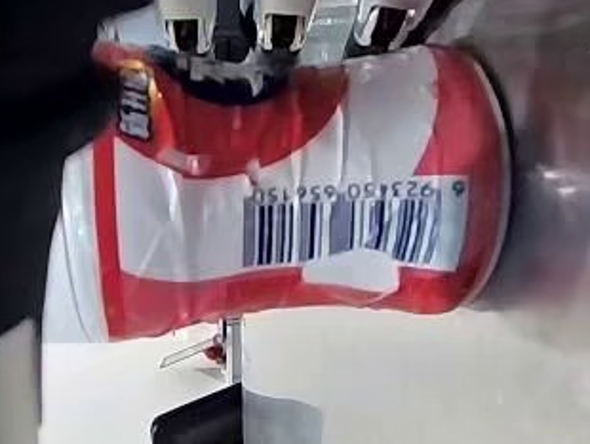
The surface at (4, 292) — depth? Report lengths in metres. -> About 0.059 metres.
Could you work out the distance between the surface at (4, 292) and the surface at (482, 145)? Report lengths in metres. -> About 0.114 metres.
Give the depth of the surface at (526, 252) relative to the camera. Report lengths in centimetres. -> About 14.7 centimetres.
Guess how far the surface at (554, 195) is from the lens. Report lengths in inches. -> About 5.6 inches.
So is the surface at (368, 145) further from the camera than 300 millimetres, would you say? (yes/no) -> No.
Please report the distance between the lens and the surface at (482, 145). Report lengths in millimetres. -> About 142 millimetres.
